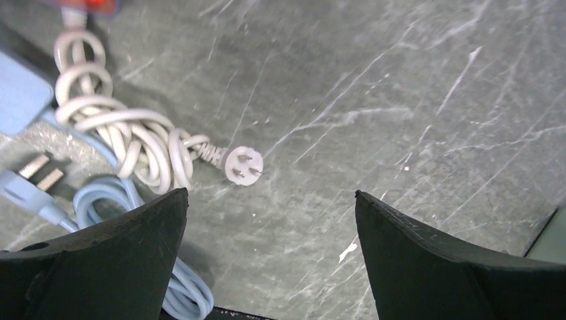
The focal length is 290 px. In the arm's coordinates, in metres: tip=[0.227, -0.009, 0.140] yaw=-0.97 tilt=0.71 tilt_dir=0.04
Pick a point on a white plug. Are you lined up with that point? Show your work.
White plug: at (244, 159)
Spot straight below the gripper: (216, 140)
Error right in the image: about 0.015 m
Error up in the image: about -0.009 m
Image right, in the arm's axes = (cos(yaw), sin(yaw)) = (cos(-0.97), sin(-0.97)) = (0.565, -0.825)
Image up, in the arm's axes = (-sin(yaw), cos(yaw)) = (0.825, 0.565)
Move = error right * image right + error up * image up = 0.015 * (0.565, -0.825) + (-0.009) * (0.825, 0.565) = (0.001, -0.017) m
New position = tip + move = (0.227, -0.009) + (0.001, -0.017) = (0.228, -0.026) m
Length of the move = sqrt(0.001^2 + (-0.017)^2) = 0.017 m
Lined up (within 0.02 m)? 0.017 < 0.02, so yes
